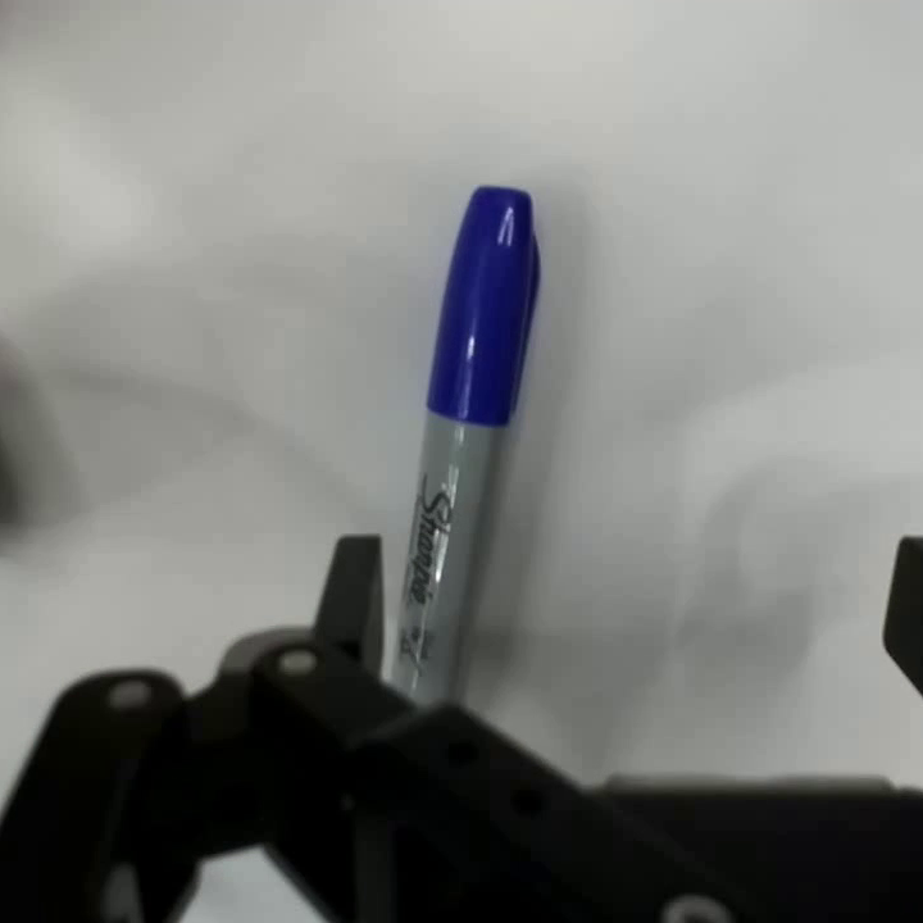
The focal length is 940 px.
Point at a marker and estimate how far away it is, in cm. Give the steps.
Pixel: (460, 441)
Edges: (423, 437), (504, 452)
Size in pixels = √((504 - 423)² + (452 - 437)²) = 82 px
True size ≈ 1.8 cm
Distance = focal length · true size / size in pixels = 940 · 1.8 / 82 = 20.6 cm
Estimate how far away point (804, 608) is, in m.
0.232
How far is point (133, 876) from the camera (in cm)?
8.6
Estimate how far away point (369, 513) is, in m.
0.222
